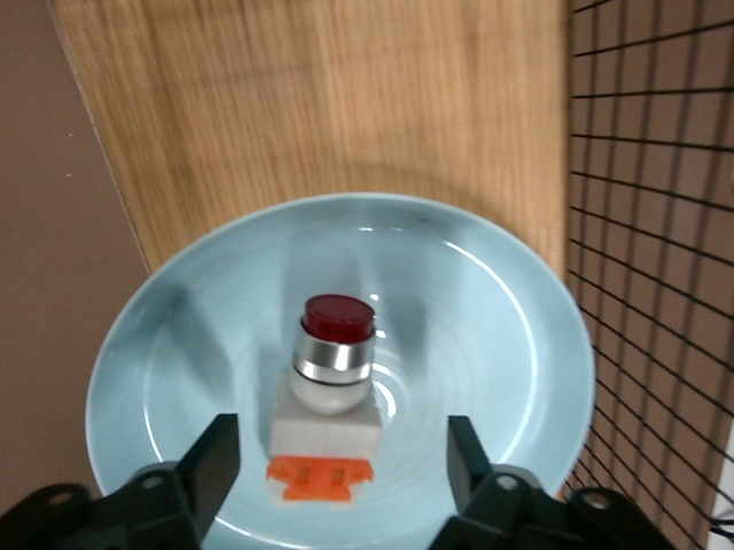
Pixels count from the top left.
the surface at column 164, row 204 distance from viewpoint (m) ... 0.144
closer one (the red button at column 327, row 401, the surface at column 494, row 461) ... red button at column 327, row 401
measured depth of the surface at column 335, row 233 (m) ... 0.147
the surface at column 529, row 356 distance to camera (m) ... 0.177
range offset the surface at column 428, row 533 behind the surface at column 376, row 315 (m) ... 0.037
the surface at column 61, row 39 depth (m) ... 0.124
